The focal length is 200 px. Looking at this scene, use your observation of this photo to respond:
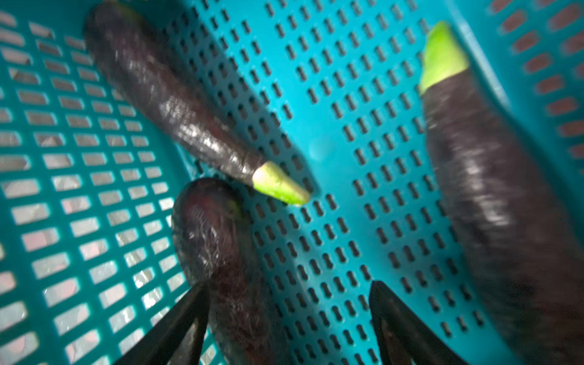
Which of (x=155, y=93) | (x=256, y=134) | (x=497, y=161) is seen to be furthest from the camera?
(x=256, y=134)

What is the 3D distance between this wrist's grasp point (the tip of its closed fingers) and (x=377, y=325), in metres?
0.042

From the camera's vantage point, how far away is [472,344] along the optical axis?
0.384ft

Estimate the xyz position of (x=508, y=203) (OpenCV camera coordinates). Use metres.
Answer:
(0.093, 0.010, 0.087)

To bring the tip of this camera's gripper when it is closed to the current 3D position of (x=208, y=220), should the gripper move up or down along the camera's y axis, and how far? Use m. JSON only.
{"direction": "up", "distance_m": 0.029}

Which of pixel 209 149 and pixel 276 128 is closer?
pixel 209 149

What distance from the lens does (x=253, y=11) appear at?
137 millimetres

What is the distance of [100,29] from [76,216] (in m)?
0.096

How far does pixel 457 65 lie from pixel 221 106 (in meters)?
0.136

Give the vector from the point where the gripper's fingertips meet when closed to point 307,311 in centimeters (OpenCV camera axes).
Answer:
(1.2, 3.1, 4.0)

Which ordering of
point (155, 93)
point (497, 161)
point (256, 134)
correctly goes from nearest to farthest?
point (497, 161)
point (155, 93)
point (256, 134)

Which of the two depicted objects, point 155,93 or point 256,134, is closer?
point 155,93

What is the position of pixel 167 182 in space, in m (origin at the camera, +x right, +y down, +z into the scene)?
(-0.084, 0.002, 0.143)

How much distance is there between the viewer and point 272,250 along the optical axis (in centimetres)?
13.8

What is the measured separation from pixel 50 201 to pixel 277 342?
13.4 centimetres

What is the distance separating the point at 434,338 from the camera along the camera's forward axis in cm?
6.5

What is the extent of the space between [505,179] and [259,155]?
0.114m

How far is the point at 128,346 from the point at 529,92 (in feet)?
0.728

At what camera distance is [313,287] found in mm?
134

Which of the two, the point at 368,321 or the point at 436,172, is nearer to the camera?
the point at 436,172

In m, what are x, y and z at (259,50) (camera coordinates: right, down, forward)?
(-0.020, -0.081, 0.139)

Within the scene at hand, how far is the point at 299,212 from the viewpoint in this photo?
0.440 ft

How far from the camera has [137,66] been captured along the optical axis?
0.111 metres

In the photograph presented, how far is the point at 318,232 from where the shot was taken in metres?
0.132

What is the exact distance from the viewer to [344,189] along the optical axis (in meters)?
0.129

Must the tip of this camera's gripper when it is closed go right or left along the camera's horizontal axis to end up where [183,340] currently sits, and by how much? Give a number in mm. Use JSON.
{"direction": "left", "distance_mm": 45}

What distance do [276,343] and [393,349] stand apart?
0.221 feet
